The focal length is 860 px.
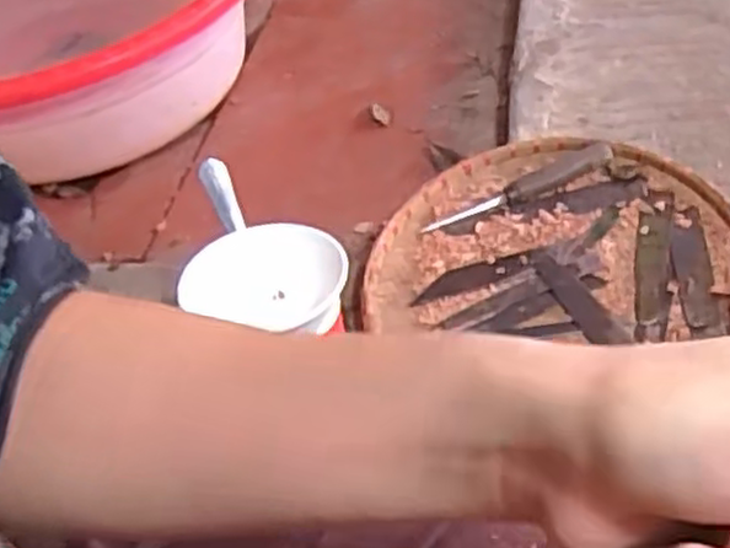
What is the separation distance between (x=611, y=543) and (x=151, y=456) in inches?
5.37

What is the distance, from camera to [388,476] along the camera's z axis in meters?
0.23

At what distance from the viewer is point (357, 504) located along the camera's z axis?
0.799ft

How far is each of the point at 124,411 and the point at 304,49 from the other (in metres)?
0.83

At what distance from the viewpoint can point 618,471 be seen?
188mm

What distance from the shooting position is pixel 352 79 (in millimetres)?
973

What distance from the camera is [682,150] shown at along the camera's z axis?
2.387ft

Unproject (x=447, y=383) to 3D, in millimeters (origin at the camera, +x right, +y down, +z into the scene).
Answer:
(22, 27, 221)

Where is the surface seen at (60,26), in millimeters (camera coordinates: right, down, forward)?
(-356, -303, 1095)

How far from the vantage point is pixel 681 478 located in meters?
0.18

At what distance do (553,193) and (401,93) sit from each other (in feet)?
0.92

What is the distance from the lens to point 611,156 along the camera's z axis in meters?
0.70

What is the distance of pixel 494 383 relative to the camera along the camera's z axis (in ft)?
0.69

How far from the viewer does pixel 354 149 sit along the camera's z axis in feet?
2.90

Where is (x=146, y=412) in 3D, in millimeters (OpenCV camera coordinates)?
(-61, 39, 274)
